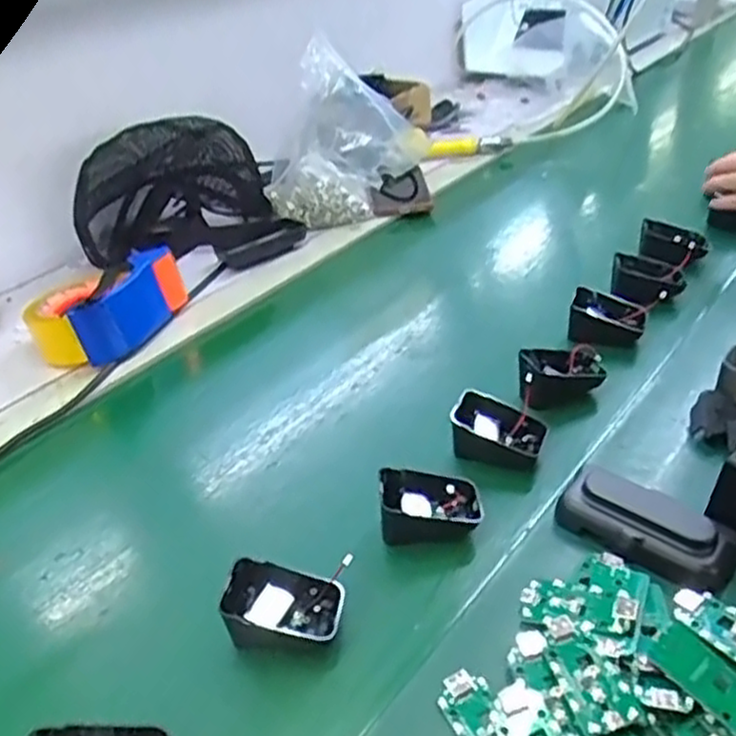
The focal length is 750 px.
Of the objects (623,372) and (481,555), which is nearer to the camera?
(481,555)

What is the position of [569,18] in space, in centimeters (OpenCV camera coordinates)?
(33.2, -57.6, 124.1)

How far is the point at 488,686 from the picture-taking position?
40.4cm

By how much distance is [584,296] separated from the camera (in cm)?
69.0

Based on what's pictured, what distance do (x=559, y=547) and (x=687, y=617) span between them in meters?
0.09

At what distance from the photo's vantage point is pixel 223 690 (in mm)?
429

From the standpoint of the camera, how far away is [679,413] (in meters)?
0.60

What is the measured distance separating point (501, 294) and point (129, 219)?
0.50 metres

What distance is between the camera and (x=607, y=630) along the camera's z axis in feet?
1.36

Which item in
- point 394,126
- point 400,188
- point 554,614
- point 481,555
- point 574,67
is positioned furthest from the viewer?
point 574,67

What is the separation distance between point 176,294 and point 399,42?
883 mm

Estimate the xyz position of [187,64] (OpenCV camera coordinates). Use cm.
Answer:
(-27.8, -46.7, 115.1)

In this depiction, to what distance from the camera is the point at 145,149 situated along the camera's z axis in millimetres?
892

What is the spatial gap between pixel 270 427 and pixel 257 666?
0.730 feet

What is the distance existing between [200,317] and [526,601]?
466 millimetres

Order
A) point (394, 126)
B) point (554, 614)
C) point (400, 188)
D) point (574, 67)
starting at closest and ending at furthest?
point (554, 614) < point (394, 126) < point (400, 188) < point (574, 67)

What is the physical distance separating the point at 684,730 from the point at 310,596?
0.21m

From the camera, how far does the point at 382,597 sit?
19.10 inches

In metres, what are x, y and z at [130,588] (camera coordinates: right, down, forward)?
(-0.158, 0.147, 0.497)

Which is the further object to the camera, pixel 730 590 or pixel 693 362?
pixel 693 362

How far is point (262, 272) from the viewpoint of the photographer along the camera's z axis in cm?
90.1

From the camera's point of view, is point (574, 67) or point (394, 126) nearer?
point (394, 126)

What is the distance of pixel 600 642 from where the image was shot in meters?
0.41
